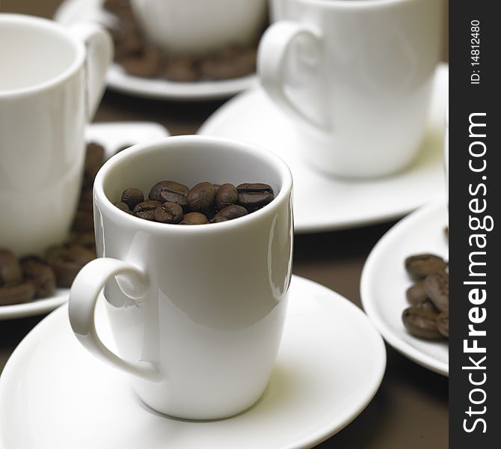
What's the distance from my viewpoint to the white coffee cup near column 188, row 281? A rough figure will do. 42 centimeters
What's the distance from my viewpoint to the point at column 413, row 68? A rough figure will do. 57 centimeters
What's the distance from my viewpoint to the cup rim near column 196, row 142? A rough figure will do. 46 centimeters
